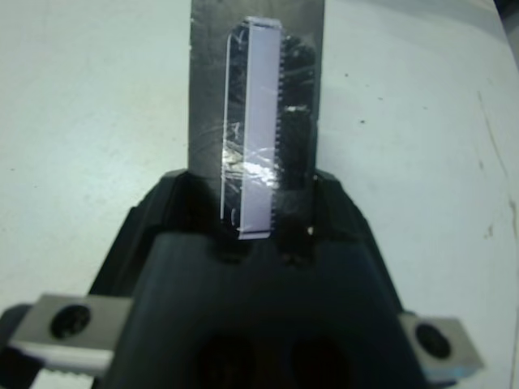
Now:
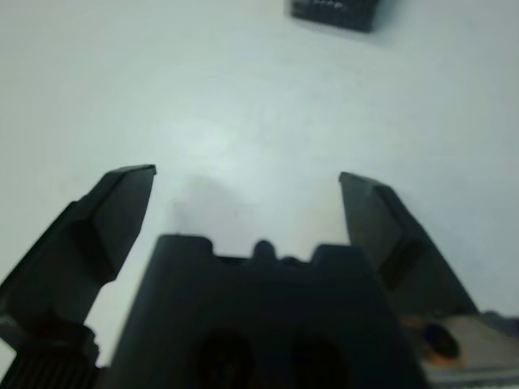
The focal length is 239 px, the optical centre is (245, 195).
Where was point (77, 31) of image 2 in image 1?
out of view
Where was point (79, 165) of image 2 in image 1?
out of view
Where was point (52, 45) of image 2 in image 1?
out of view
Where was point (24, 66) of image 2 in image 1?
out of view
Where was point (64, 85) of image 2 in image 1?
out of view
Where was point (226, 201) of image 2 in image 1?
out of view
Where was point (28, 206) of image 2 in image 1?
out of view
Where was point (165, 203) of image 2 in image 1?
out of view
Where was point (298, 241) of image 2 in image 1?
out of view
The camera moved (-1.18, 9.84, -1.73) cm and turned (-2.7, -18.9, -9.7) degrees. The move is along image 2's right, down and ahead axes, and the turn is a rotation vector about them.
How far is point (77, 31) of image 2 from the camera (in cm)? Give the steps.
Same point in image 1: out of view, so can't triangulate
Depth ≈ 16.8 cm
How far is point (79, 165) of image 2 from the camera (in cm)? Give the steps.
Same point in image 1: out of view, so can't triangulate
Depth ≈ 14.8 cm
